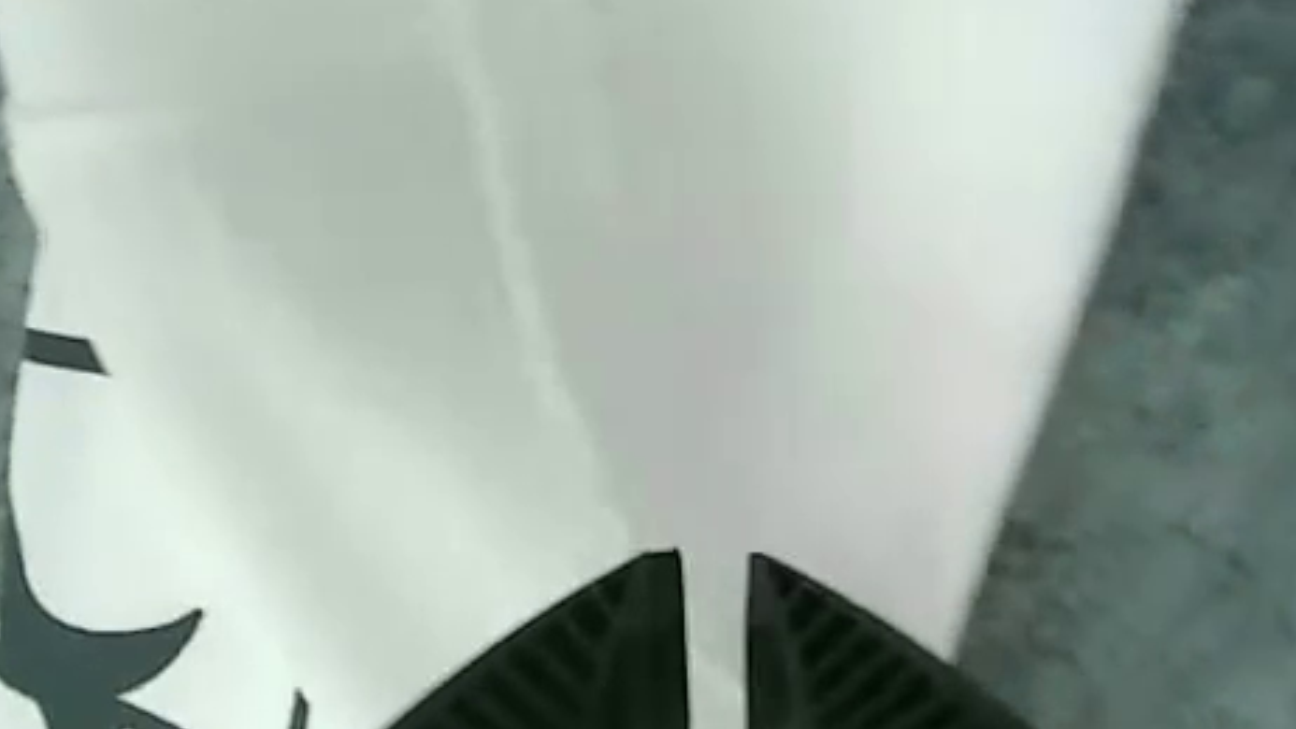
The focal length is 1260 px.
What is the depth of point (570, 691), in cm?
10.9
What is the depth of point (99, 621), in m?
0.192
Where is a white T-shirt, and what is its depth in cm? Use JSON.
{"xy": [579, 121], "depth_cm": 16.3}
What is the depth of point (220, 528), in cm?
18.3
